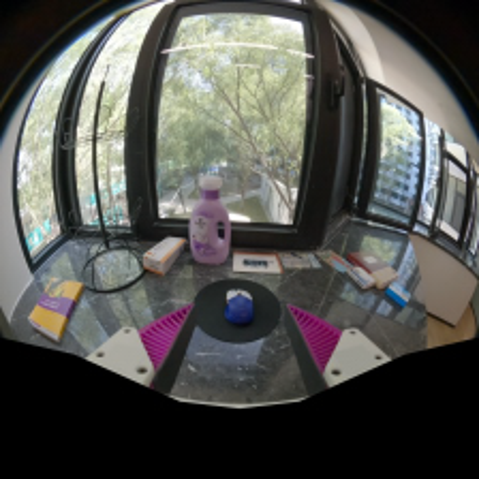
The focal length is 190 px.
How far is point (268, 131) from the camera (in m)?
0.567
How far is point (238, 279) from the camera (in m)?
0.539
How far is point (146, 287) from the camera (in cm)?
46.7
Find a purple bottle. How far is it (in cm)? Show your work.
Pixel: (206, 246)
Opposite edges: (191, 220), (227, 220)
Size in pixels = 227 - 191 = 36 px
Actual size ≈ 10.7 cm
Depth = focal length × actual size / size in pixels = 190 × 10.7 / 36 = 56.5 cm
